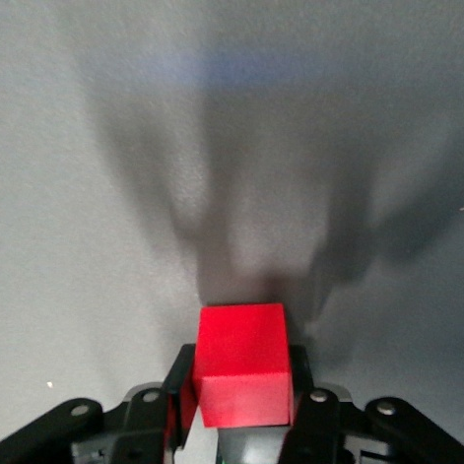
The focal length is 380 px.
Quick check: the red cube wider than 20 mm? Yep.
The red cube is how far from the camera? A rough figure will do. Approx. 129 mm.
